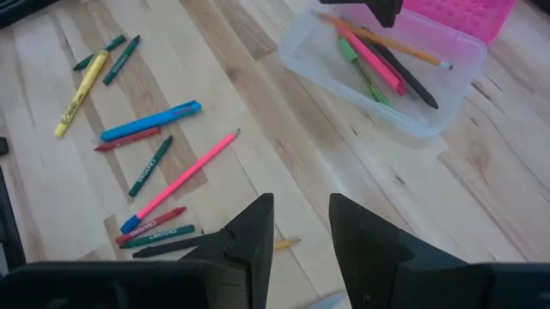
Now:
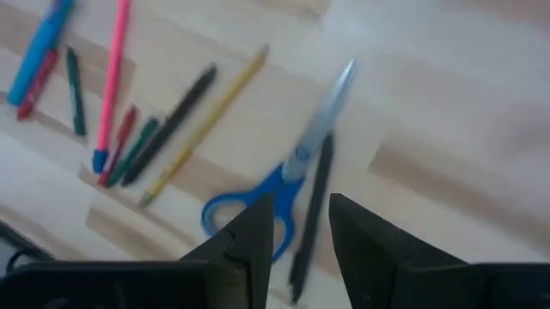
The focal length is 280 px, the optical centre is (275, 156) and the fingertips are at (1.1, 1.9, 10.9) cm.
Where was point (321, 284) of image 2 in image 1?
out of view
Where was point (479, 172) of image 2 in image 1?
out of view
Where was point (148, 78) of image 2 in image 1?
[208, 196]
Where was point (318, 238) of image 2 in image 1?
out of view
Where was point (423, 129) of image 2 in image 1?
out of view
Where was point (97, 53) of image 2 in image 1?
[186, 152]
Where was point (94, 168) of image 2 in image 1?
[122, 228]
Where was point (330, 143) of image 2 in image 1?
out of view
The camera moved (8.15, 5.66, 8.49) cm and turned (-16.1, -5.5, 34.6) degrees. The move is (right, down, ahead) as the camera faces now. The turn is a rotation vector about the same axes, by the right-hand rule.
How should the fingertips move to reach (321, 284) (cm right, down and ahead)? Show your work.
Match in image 1: out of view, so can't triangulate
Depth by eye ~ 23.0 cm
Right of the camera = (x - centre x) * depth / focal length = (321 - 275) * 23.0 / 280 = 3.8 cm
Down from the camera = (y - centre y) * depth / focal length = (284 - 156) * 23.0 / 280 = 10.5 cm
From the fingertips = (right, down, depth) - fingertips = (3.8, 10.5, 23.0) - (1.1, 1.9, 10.9) = (2.7, 8.6, 12.1) cm
Between the fingers? no
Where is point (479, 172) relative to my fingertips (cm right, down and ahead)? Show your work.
Match in image 1: out of view, so can't triangulate
Depth by eye ~ 19.5 cm
Right of the camera ~ 14.5 cm
Down from the camera ~ 1.1 cm
From the fingertips = (right, down, depth) - fingertips = (14.5, 1.1, 19.5) - (1.1, 1.9, 10.9) = (13.4, -0.8, 8.6) cm
Between the fingers? no
